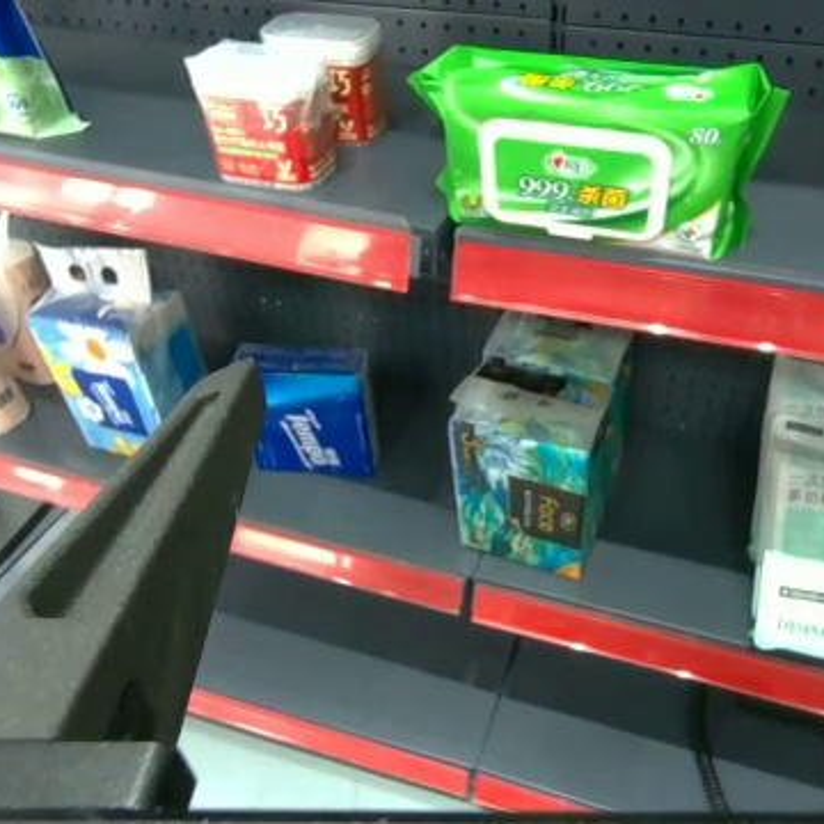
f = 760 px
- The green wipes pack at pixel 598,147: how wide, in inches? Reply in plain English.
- The green wipes pack at pixel 598,147 has a width of 4.1 inches.
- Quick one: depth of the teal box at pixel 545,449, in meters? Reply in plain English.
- The teal box at pixel 545,449 is at a depth of 0.638 meters.
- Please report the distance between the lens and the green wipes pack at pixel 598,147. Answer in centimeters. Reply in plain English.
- Seen from the camera, the green wipes pack at pixel 598,147 lies at a depth of 42.4 centimeters.
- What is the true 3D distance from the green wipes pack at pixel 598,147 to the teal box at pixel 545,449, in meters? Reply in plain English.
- The straight-line distance between the green wipes pack at pixel 598,147 and the teal box at pixel 545,449 is 0.279 meters.
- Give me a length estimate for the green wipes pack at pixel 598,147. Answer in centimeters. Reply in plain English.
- Along its longest axis, the green wipes pack at pixel 598,147 measures 18.4 centimeters.
